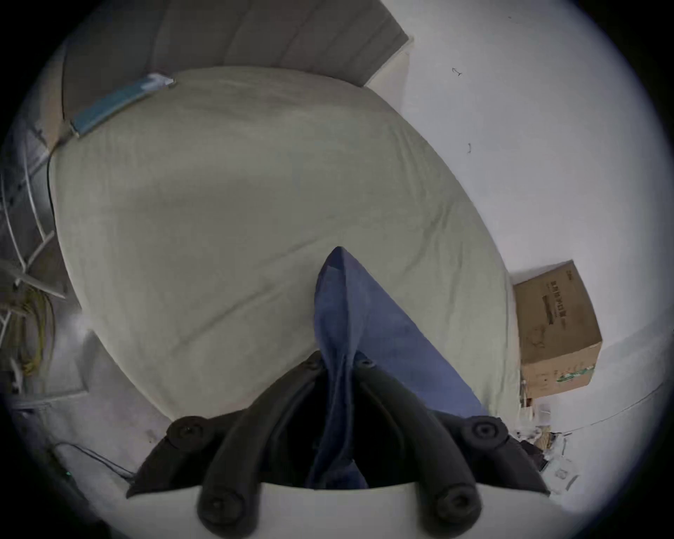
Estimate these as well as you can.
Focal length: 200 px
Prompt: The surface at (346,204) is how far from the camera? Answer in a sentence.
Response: The estimated depth of the surface at (346,204) from the camera is 23.0 cm.

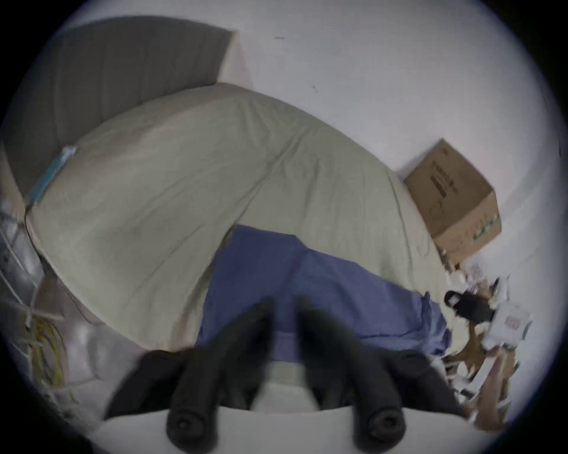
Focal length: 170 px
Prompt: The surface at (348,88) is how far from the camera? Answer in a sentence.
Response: The estimated depth of the surface at (348,88) from the camera is 71.7 cm.

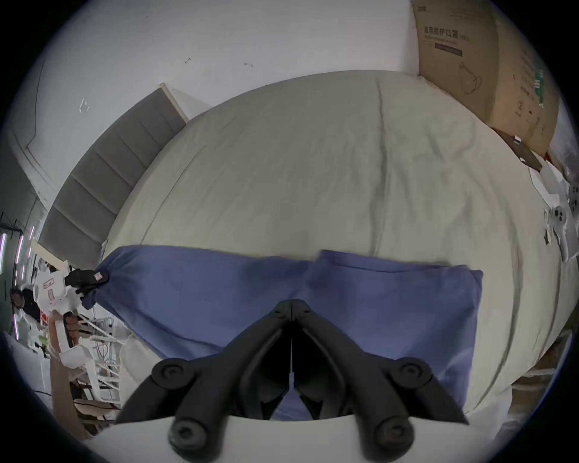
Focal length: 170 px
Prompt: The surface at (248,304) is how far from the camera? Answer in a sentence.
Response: The estimated depth of the surface at (248,304) from the camera is 17.0 cm.

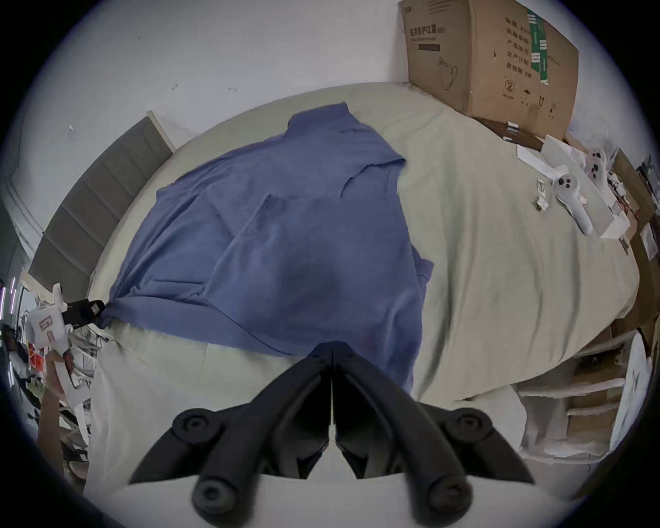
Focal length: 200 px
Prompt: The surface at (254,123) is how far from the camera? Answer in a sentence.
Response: The estimated depth of the surface at (254,123) from the camera is 55.4 cm.

